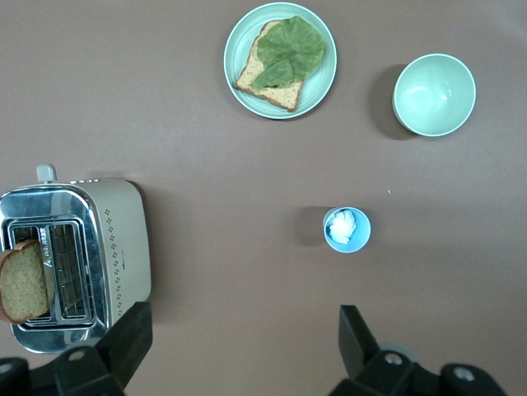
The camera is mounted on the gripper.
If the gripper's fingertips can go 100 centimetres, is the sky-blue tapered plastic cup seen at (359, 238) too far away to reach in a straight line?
no
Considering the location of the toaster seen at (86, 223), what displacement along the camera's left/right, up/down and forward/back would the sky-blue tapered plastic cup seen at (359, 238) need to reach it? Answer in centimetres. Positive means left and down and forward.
(41.3, -3.4, -11.0)
